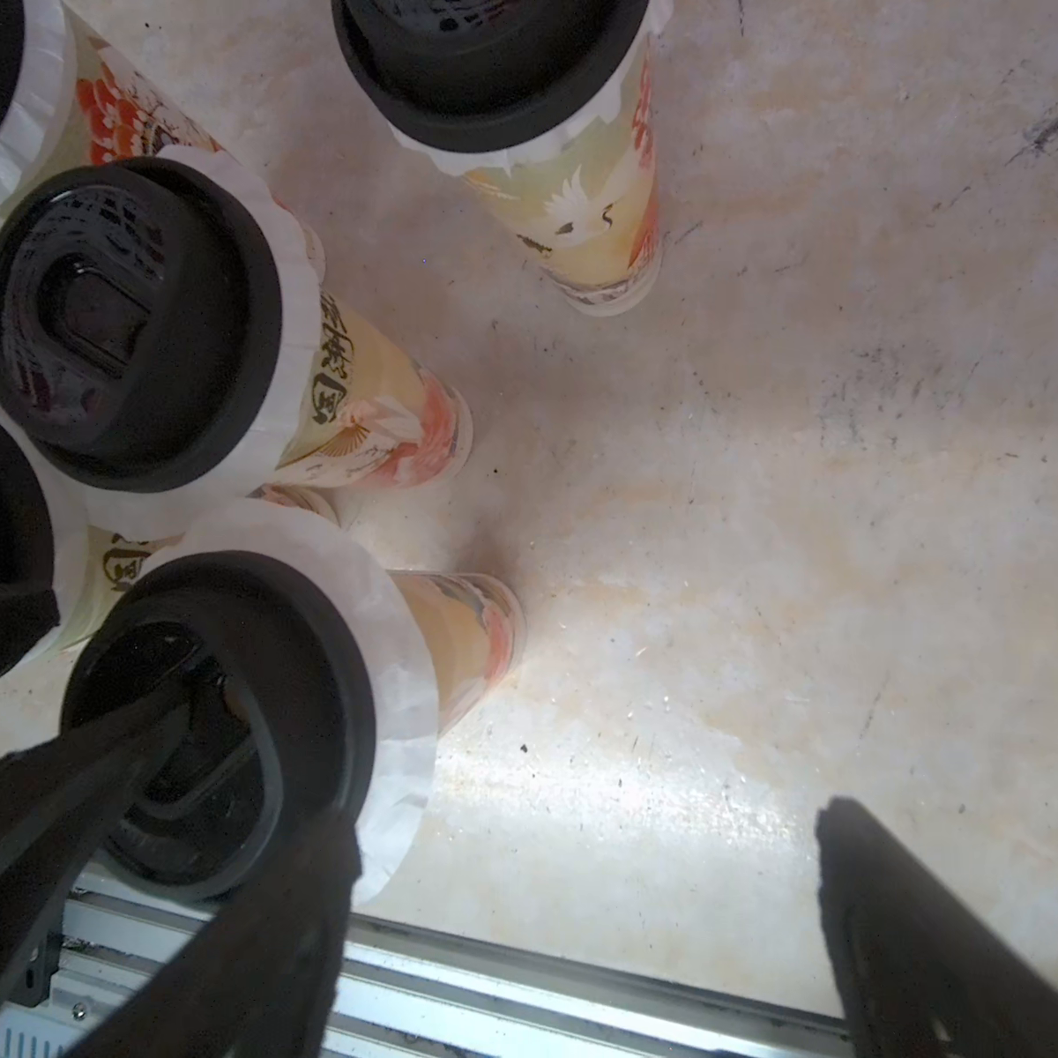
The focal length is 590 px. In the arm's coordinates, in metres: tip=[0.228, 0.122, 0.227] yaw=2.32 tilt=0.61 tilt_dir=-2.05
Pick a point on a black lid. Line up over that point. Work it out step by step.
Black lid: at (130, 284)
Spot straight below the gripper: (676, 671)
Offset right in the picture ≈ -0.131 m
Offset up in the picture ≈ 0.113 m
Picture right, in the arm's axes = (cos(yaw), sin(yaw)) = (cos(2.32), sin(2.32)) = (-0.681, 0.732)
Picture up, in the arm's axes = (-sin(yaw), cos(yaw)) = (-0.732, -0.681)
Move = offset right × picture right + offset up × picture up = -0.131 × (-0.681, 0.732) + 0.113 × (-0.732, -0.681) = (0.006, -0.173) m
Goal = tip + move = (0.228, 0.122) + (0.006, -0.173) = (0.234, -0.051) m
Length of the move = √(0.006² + (-0.173)²) = 0.173 m
Lined up before the move (within 0.02 m)? 0.173 ≥ 0.02, so no
